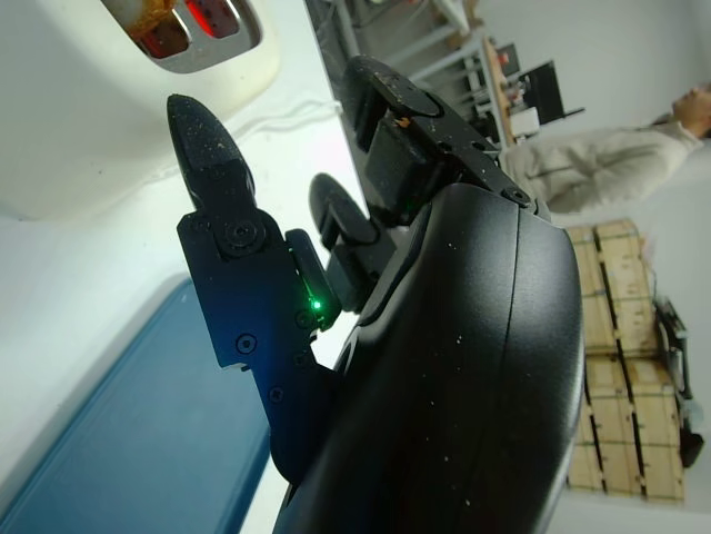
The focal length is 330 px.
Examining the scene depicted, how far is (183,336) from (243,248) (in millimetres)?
231

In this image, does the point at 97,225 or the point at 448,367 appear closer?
the point at 448,367

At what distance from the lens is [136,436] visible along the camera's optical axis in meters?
0.23

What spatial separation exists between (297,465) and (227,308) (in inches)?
1.40

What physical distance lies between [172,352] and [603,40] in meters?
3.70

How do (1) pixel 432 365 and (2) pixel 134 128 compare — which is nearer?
(1) pixel 432 365

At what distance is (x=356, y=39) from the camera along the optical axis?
7.321 feet

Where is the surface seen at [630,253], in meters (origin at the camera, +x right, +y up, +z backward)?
(1.965, 0.055, -2.261)

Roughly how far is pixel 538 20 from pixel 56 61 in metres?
3.80

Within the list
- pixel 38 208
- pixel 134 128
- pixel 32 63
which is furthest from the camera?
pixel 38 208

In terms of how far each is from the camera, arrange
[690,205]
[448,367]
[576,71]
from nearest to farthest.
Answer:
1. [448,367]
2. [690,205]
3. [576,71]

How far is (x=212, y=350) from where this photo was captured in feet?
0.95

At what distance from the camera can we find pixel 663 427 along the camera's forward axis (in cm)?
213.6

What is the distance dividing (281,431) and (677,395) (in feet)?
10.14

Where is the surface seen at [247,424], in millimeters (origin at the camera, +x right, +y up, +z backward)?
(-88, -149, -303)

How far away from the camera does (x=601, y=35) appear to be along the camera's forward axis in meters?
2.60

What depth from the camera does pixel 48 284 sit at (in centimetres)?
20.7

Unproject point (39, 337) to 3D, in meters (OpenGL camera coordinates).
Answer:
(-0.184, -0.046, -0.199)

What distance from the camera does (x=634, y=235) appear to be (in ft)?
7.35

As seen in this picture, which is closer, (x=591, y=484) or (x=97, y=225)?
(x=97, y=225)

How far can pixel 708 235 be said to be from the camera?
227.4 centimetres

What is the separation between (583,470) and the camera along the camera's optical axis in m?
2.42

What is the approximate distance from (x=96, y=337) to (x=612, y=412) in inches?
121.12
